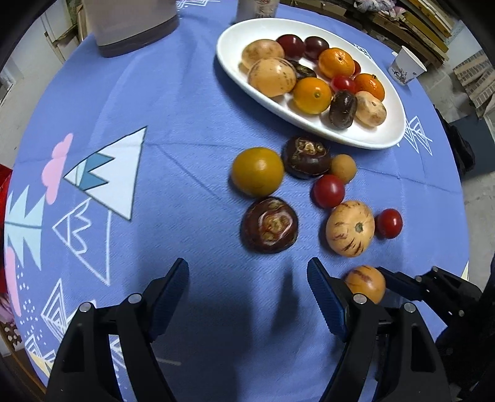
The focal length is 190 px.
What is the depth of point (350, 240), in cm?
12.6
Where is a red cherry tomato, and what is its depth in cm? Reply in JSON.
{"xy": [329, 191], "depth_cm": 14.0}
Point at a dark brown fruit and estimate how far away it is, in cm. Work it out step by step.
Position in the image: (269, 226)
Endpoints: (241, 225), (298, 225)
Apparent size = 298 - 241 = 57 px
True size ≈ 4.0 cm
Distance = focal length × true size / apparent size = 190 × 4.0 / 57 = 13.3 cm
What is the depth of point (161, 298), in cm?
7.6
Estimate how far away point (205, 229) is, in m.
0.14
